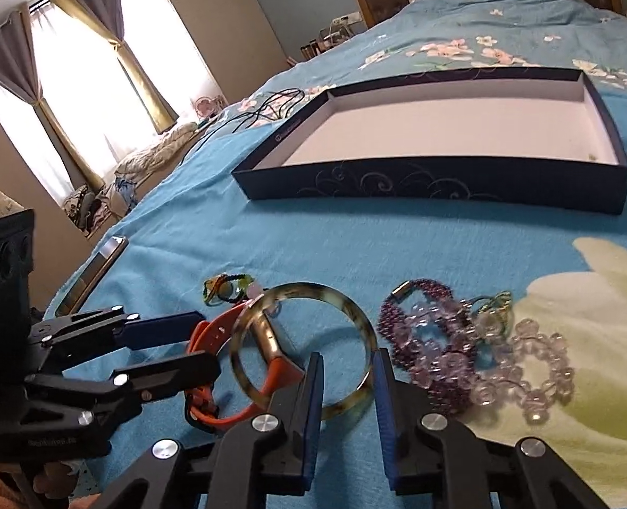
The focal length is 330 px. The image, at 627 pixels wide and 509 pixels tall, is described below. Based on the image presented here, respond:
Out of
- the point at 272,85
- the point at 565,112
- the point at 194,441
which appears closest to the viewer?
the point at 194,441

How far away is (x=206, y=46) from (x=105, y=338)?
8.744 ft

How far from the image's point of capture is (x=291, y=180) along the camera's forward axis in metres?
0.250

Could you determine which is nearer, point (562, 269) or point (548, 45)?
point (562, 269)

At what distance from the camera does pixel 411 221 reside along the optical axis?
18.6 centimetres

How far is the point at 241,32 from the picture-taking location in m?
2.283

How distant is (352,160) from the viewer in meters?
0.203

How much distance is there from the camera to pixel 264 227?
0.253m

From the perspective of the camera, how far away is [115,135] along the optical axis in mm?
2074

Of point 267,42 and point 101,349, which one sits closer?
point 101,349

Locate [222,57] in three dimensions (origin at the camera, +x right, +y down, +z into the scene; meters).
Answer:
(-0.763, -1.600, 2.224)

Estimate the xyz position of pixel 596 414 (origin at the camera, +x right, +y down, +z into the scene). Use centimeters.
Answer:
(9.9, 5.5, 7.1)

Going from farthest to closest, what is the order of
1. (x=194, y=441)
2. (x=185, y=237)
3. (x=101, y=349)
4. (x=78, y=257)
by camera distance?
1. (x=78, y=257)
2. (x=185, y=237)
3. (x=101, y=349)
4. (x=194, y=441)

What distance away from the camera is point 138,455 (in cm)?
14.5

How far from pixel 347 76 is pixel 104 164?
205.4 cm

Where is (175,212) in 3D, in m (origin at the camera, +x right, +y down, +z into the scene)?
(-0.171, -0.054, 0.377)

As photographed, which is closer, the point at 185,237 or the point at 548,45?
the point at 185,237

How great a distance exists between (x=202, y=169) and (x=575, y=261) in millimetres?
461

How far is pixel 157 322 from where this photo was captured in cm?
18.1

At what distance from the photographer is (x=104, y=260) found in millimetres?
383

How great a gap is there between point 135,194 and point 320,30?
6.369 ft

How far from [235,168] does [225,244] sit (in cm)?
7.5

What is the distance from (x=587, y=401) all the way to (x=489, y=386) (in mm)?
41
